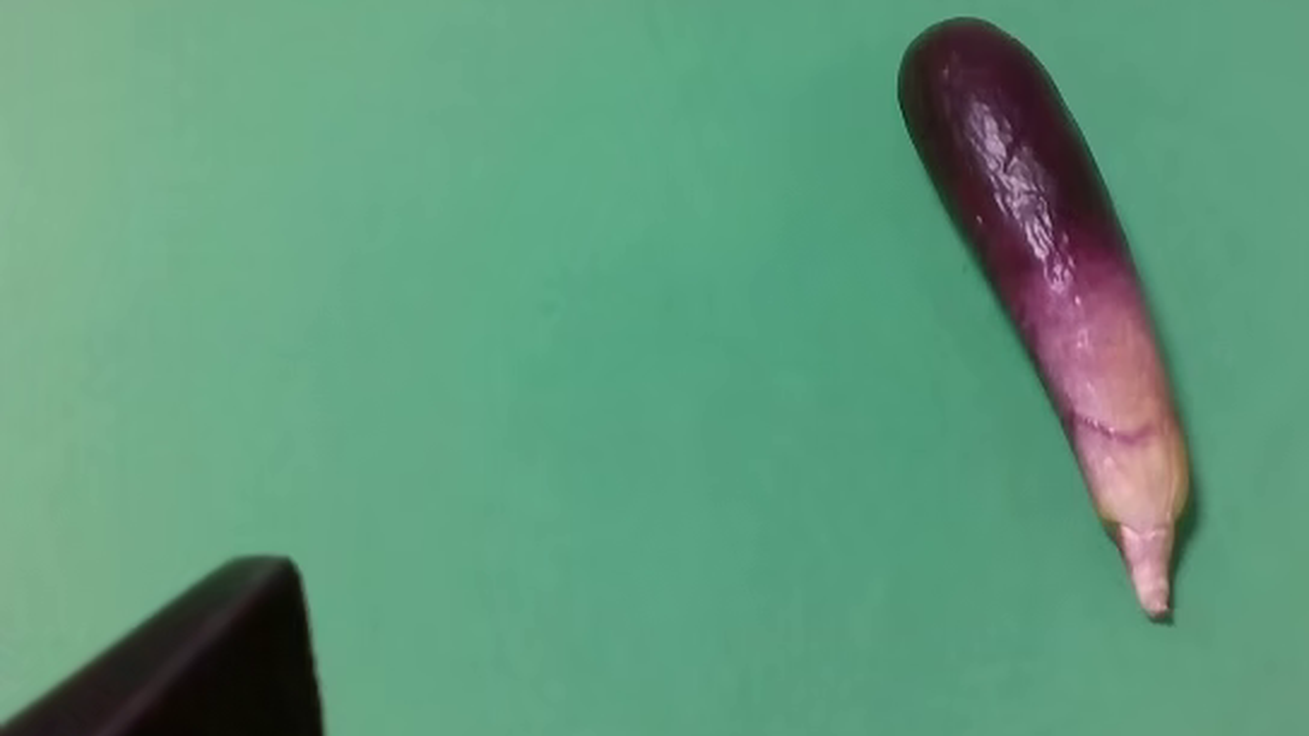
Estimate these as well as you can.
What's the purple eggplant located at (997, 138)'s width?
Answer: 3 cm
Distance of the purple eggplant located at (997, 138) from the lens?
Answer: 33 cm
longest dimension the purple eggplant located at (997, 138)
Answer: 12 cm
